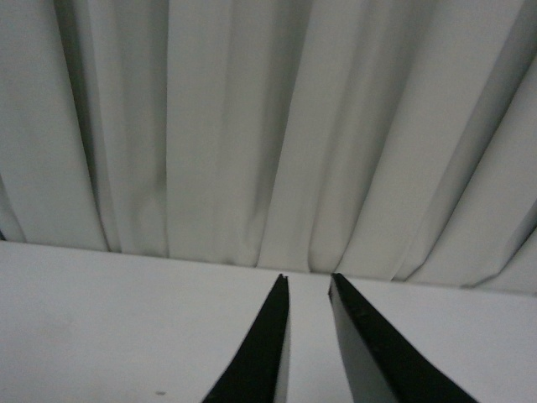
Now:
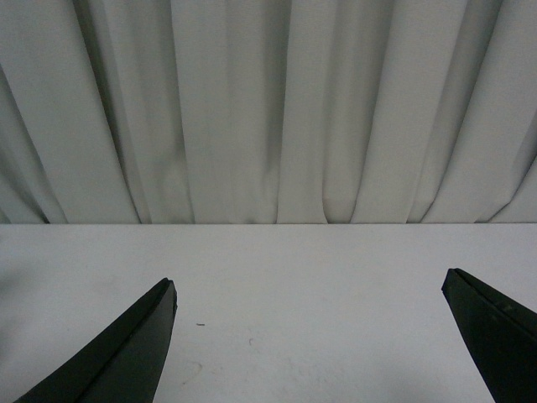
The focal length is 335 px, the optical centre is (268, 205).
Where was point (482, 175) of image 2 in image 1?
[476, 247]
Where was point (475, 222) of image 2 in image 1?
[461, 287]
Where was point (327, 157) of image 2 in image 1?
[319, 210]
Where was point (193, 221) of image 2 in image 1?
[167, 255]
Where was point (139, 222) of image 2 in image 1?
[108, 249]
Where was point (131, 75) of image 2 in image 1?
[114, 102]
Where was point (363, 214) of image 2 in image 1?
[348, 268]
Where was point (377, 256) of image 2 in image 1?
hidden
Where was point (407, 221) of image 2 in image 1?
[392, 279]
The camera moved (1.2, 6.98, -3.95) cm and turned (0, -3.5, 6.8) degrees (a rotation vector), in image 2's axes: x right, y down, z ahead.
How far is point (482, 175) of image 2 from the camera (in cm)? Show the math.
Same point in image 1: (476, 247)
Lens distortion: small
Without the rotation = (476, 247) rotated by (0, 3.5, -6.8) degrees = (509, 222)
Parallax in y = 222 − 175 = 47 px
Pixels from centre = 222 − 205 = 17 px
Depth = (focal length × move down − pixels from centre × move ahead) ÷ parallax = (335 × 6.98 − 17 × (-3.95)) ÷ 47 = (2338.3 − (-67.15)) ÷ 47 = 2405.45 ÷ 47 = 51.2 cm
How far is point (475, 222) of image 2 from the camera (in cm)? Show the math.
Same point in image 1: (461, 287)
Lens distortion: small
Without the rotation = (461, 287) rotated by (0, 3.5, -6.8) degrees = (498, 265)
Parallax in y = 265 − 222 = 43 px
Pixels from centre = 265 − 205 = 60 px
Depth = (focal length × move down − pixels from centre × move ahead) ÷ parallax = (335 × 6.98 − 60 × (-3.95)) ÷ 43 = (2338.3 − (-237)) ÷ 43 = 2575.3 ÷ 43 = 59.9 cm
